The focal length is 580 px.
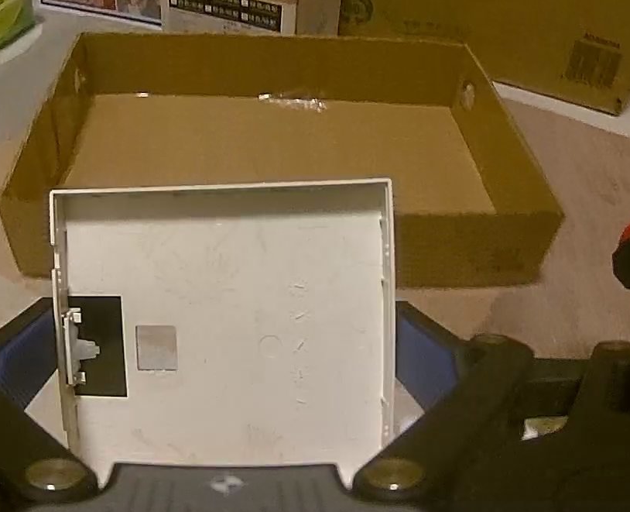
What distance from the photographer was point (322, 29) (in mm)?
517

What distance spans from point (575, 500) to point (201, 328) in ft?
0.335

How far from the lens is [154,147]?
1.423 feet

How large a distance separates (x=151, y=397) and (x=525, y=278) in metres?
0.304

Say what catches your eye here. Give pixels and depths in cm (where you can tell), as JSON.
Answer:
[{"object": "white plate", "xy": [226, 321], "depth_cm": 14.2}, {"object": "cardboard tray", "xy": [280, 173]}]

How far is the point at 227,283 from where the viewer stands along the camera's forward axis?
0.143 metres

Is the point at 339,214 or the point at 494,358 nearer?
the point at 494,358

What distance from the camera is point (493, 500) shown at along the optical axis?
6.0cm

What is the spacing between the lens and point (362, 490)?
65 mm

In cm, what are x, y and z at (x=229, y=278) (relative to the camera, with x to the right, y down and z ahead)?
(-2.1, 0.6, 14.3)

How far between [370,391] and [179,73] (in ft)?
1.299

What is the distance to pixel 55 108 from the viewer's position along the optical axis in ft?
1.222

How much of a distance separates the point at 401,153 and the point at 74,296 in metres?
0.364

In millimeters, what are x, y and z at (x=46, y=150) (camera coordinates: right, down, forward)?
(-183, -69, 359)

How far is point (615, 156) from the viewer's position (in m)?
0.503

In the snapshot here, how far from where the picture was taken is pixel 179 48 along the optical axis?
17.61 inches

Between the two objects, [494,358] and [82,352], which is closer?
[494,358]

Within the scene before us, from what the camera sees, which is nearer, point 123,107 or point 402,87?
point 123,107
